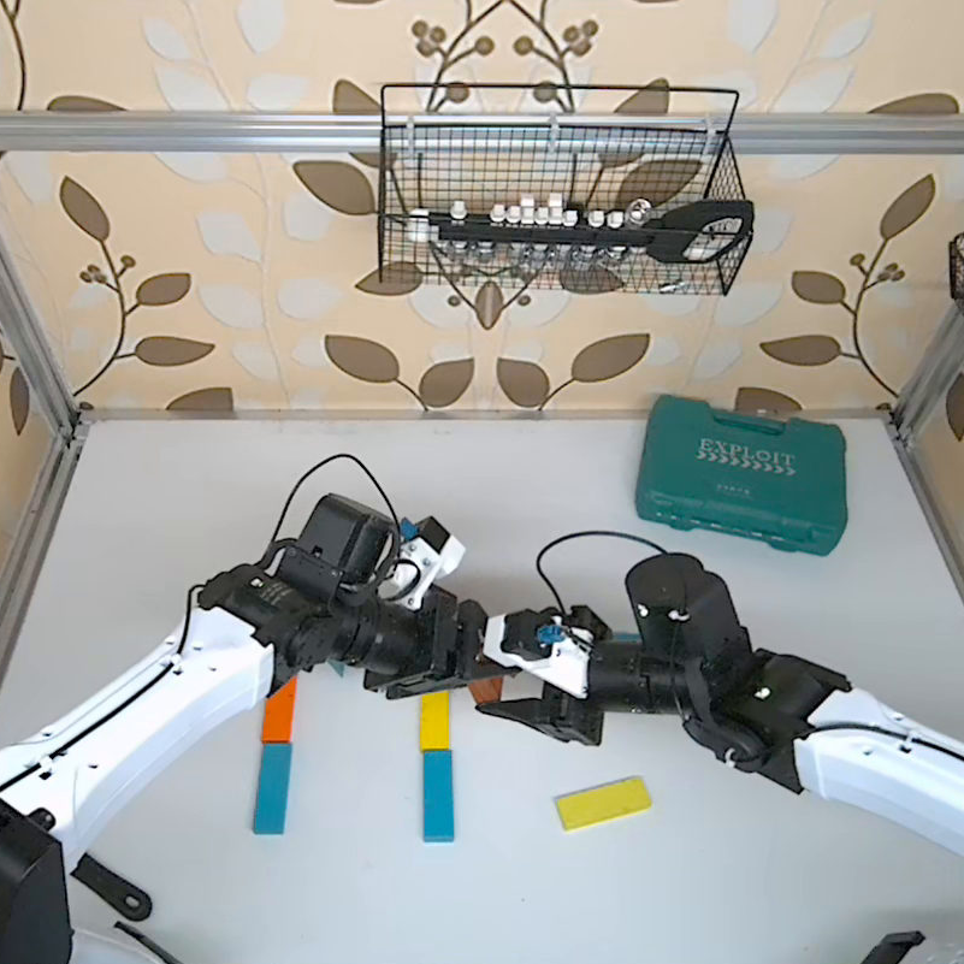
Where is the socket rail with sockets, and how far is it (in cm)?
(538, 229), 83.5 cm
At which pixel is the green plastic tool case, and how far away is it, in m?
(701, 468), 1.110 m
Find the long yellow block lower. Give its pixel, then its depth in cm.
(607, 802), 89.1 cm
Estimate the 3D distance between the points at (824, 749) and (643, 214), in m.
0.494
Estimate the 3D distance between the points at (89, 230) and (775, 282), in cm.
83.1
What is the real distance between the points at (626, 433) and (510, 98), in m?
0.469
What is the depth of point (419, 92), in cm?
92.1
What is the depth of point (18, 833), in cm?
42.6
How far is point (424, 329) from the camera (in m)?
1.151
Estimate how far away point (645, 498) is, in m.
1.091
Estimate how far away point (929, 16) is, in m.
0.855
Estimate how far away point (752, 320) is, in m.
1.138
